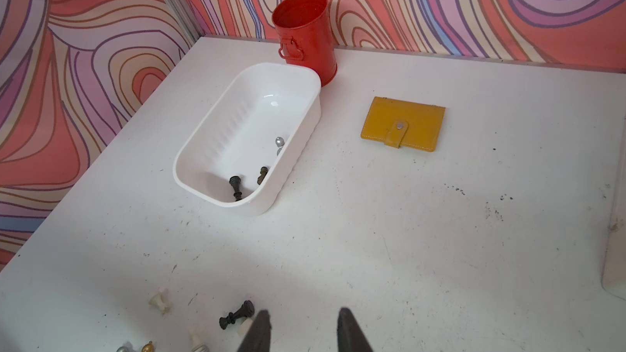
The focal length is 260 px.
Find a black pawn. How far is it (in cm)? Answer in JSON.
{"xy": [244, 312], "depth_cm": 31.0}
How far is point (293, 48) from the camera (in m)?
0.432
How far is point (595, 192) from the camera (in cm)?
29.5
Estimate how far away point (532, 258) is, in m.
0.279
